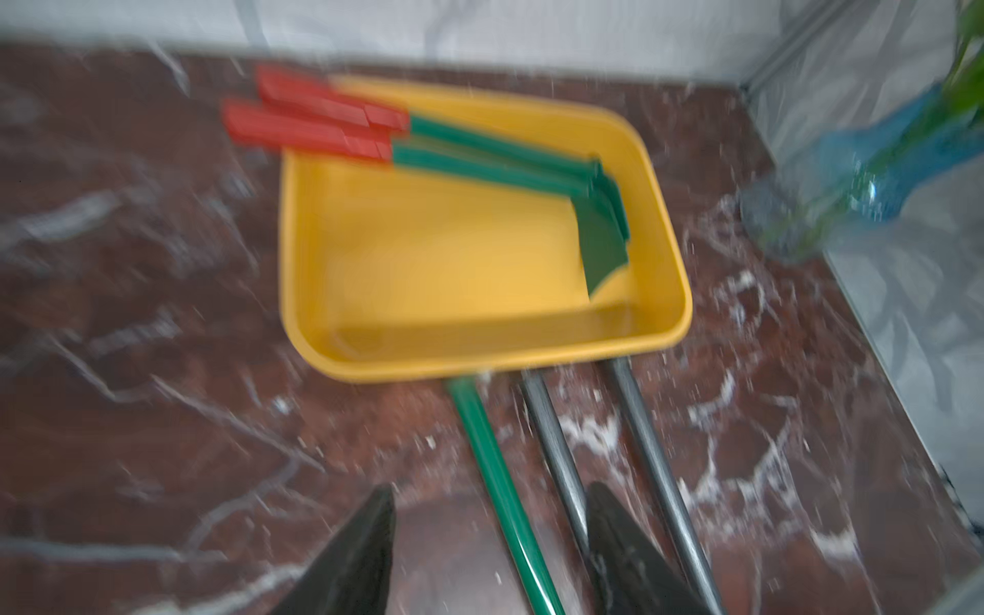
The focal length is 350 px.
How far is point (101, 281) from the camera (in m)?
0.268
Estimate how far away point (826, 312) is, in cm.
48.8
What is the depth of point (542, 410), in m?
0.296
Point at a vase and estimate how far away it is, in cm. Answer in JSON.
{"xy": [825, 197], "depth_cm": 42.2}
